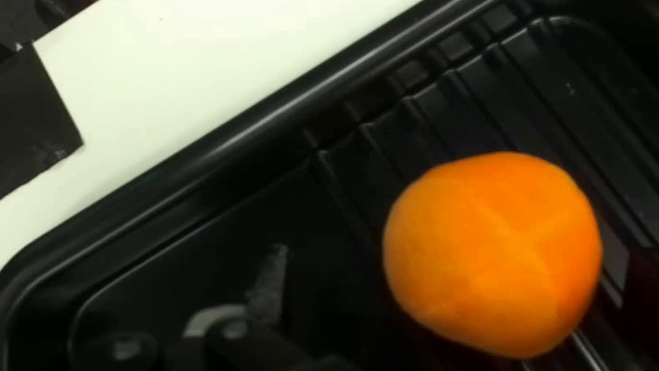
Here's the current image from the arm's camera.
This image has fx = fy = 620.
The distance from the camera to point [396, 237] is 16.2 cm.
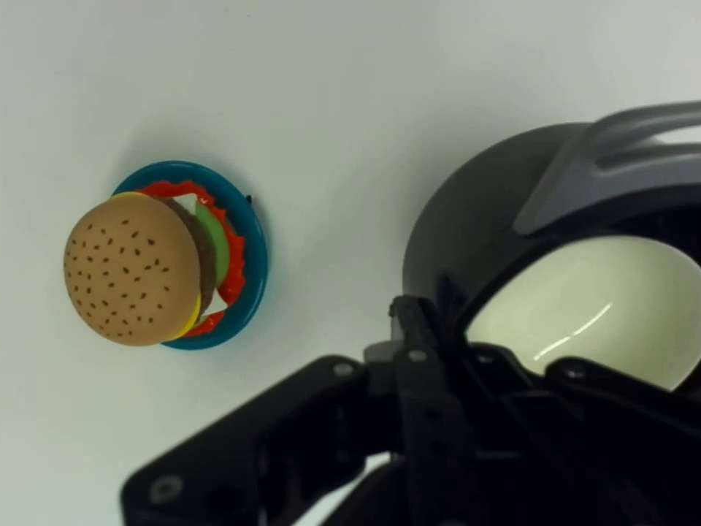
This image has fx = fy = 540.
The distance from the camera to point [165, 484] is 8.5 cm.
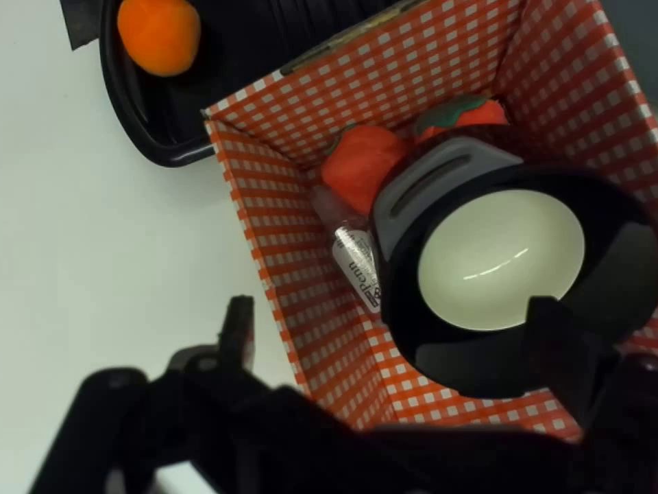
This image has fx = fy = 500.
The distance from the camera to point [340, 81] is 25.1 cm.
